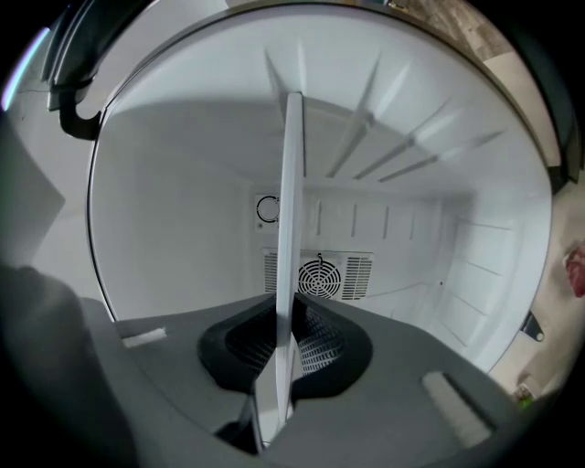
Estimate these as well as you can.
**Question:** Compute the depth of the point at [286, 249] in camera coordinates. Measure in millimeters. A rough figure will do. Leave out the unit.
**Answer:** 84

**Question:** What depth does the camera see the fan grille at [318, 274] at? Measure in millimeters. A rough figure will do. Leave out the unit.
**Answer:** 234

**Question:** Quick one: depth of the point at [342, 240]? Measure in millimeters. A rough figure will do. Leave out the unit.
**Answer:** 227

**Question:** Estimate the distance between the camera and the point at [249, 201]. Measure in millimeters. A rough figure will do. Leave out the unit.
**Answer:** 241

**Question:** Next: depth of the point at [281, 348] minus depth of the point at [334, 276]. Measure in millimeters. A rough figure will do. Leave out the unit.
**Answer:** -145

